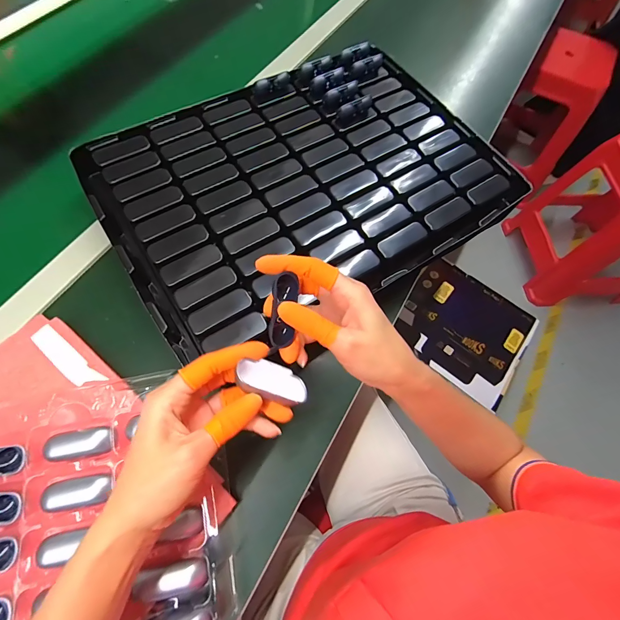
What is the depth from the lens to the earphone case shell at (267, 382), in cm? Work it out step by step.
Edges: (236, 368), (307, 394)
Actual size across the line of sight ~ 5.7 cm
Size in pixels = sqrt((307 - 236)**2 + (394 - 368)**2) = 76 px
Focal length ~ 340 px
Distance = focal length * actual size / size in pixels = 340 * 5.7 / 76 = 25.5 cm
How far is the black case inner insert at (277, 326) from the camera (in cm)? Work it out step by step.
Edges: (287, 272), (280, 348)
Actual size across the line of sight ~ 5.9 cm
Size in pixels = sqrt((287 - 280)**2 + (348 - 272)**2) = 76 px
Distance = focal length * actual size / size in pixels = 340 * 5.9 / 76 = 26.4 cm
